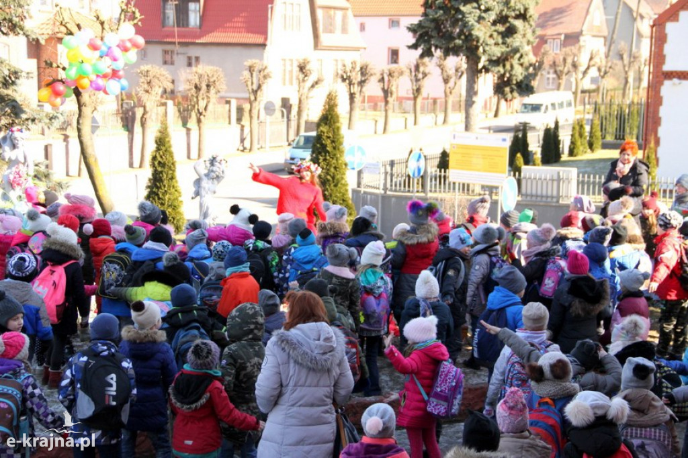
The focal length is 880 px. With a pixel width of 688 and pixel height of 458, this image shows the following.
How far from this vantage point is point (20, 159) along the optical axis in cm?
1566

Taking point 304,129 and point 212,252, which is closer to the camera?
point 212,252

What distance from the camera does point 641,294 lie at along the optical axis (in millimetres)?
8453

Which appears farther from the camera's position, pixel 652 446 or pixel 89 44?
pixel 89 44

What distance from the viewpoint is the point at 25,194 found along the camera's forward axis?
519 inches

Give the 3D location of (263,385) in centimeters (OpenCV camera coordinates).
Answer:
(-49, 97, 542)

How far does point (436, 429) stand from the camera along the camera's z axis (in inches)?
281

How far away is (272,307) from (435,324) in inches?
49.9

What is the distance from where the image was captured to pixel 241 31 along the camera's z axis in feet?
162

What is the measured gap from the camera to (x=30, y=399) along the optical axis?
18.6 ft

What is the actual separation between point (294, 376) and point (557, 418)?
174 cm

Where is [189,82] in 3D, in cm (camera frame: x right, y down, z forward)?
(-647, -614, 3694)

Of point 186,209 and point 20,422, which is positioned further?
point 186,209

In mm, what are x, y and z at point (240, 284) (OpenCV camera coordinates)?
(-891, 479, 7598)

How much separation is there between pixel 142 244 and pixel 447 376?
145 inches

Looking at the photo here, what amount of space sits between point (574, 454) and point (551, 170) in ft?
50.0

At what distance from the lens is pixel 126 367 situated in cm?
588

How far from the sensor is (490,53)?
102 ft

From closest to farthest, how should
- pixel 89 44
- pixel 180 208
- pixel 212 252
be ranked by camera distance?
pixel 212 252 < pixel 89 44 < pixel 180 208

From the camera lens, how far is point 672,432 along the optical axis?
19.3 feet

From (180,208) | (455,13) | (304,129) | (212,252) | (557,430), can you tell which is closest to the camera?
(557,430)

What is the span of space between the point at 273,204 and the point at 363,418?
23.0 metres

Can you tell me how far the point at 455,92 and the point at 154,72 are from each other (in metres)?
38.4
